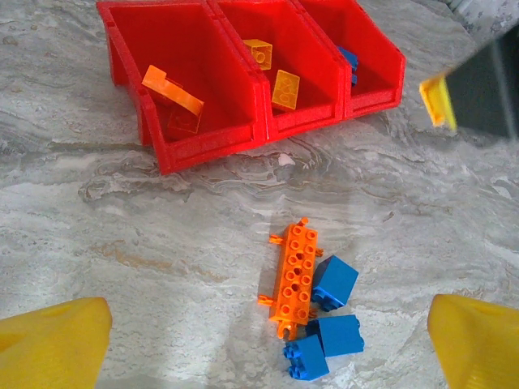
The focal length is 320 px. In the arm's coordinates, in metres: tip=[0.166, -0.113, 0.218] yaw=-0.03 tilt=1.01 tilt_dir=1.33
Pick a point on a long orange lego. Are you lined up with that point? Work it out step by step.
Long orange lego: pixel (296, 276)
Where the gripper would land if it went straight down: (192, 355)
Error right in the image: about 0.090 m
Error up in the image: about 0.070 m
Image right, in the arm's axes = (cos(yaw), sin(yaw)) = (cos(-0.03), sin(-0.03)) = (1.000, -0.030)
Image up, in the arm's axes = (-sin(yaw), cos(yaw)) = (0.030, 1.000)
Move = error right * image right + error up * image up = 0.090 * (1.000, -0.030) + 0.070 * (0.030, 1.000) = (0.092, 0.067) m
Goal = tip + move = (0.166, -0.113) + (0.092, 0.067) = (0.258, -0.046) m
Distance to move = sqrt(0.092^2 + 0.067^2) = 0.114 m
Lined up (within 0.02 m)? 0.114 >= 0.02, so no
